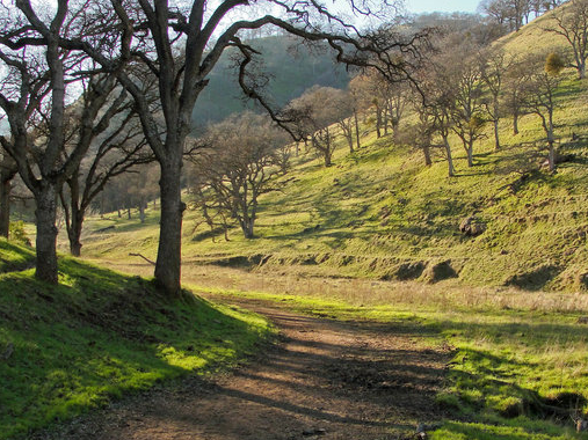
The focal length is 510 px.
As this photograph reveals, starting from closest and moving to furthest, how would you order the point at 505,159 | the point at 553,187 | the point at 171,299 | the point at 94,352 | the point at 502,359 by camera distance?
the point at 94,352, the point at 502,359, the point at 171,299, the point at 553,187, the point at 505,159

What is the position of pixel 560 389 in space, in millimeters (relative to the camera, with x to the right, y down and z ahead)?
(5318, 3386, 9636)

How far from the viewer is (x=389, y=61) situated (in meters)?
16.4

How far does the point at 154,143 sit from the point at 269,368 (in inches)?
284

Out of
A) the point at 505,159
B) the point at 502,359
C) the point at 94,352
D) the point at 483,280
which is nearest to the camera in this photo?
the point at 94,352

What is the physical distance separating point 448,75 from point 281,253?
22551 mm

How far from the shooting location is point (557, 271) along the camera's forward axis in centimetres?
3111

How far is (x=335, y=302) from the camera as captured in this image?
25.3 meters

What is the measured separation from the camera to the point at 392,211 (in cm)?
4915

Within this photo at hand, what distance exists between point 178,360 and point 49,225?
4802mm

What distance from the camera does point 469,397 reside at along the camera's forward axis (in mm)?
9133

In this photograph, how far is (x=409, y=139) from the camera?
50498 millimetres

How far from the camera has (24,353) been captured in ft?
29.2

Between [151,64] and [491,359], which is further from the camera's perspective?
[151,64]

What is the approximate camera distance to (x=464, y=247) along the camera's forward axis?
38.1 meters

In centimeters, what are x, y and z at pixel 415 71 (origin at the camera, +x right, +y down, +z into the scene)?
(414, -504, 1703)

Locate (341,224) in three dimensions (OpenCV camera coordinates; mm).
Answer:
(4898, 417, 51270)

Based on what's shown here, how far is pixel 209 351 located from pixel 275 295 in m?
15.5

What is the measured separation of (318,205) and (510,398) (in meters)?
51.1

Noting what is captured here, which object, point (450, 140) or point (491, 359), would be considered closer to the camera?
point (491, 359)

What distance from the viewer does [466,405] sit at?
8780 millimetres

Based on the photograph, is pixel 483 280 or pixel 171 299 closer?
pixel 171 299

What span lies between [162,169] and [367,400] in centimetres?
904
